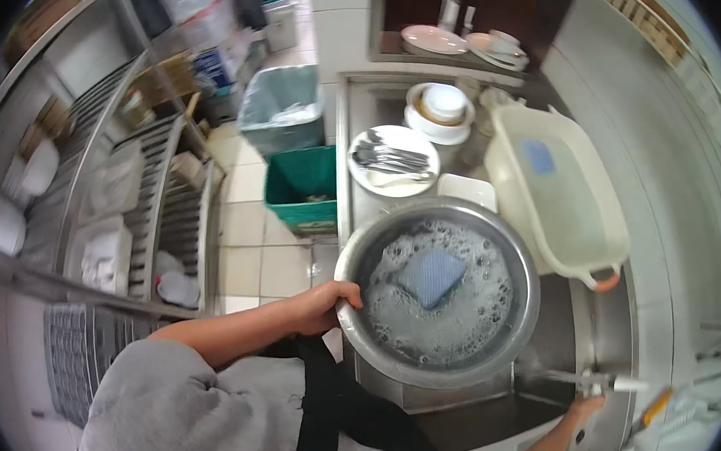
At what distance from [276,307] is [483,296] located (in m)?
0.313

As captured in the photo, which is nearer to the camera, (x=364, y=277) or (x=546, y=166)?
(x=364, y=277)

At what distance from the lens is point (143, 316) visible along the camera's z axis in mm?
718

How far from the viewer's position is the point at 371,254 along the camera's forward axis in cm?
43.1

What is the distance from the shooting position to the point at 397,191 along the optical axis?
623 mm

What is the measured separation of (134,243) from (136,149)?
1.384 feet

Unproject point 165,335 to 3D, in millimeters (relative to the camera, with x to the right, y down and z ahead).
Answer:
(-268, 147, 269)

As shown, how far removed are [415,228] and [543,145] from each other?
43.5 cm

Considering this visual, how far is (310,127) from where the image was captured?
3.354 ft

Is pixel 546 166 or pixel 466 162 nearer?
pixel 546 166

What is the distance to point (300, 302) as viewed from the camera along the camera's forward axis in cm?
32.8

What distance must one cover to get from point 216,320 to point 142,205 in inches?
35.71

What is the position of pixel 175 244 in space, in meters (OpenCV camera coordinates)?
(-0.978, 0.087, 1.157)

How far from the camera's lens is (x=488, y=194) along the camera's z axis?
1.983 feet

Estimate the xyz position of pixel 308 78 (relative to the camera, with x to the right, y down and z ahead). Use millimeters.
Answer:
(-268, -764, 1210)

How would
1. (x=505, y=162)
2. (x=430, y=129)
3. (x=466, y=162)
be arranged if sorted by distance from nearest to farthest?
(x=505, y=162), (x=430, y=129), (x=466, y=162)

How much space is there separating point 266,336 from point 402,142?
0.573m

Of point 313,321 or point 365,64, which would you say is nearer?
point 313,321

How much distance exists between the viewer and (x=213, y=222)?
150.7 cm

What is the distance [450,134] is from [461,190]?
7.69 inches

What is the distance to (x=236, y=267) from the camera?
143.4 cm

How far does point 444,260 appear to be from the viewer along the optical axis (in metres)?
0.422

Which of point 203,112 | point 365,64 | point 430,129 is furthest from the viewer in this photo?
point 203,112
